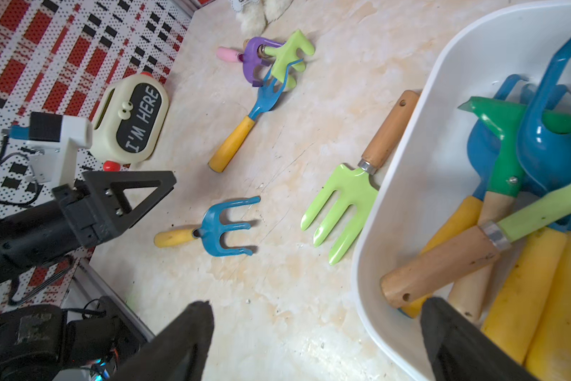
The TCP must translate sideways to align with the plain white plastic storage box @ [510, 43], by 15.4 centimeters right.
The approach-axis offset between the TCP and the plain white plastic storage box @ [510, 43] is 15.5 centimeters.
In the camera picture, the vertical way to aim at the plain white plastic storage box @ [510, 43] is up.
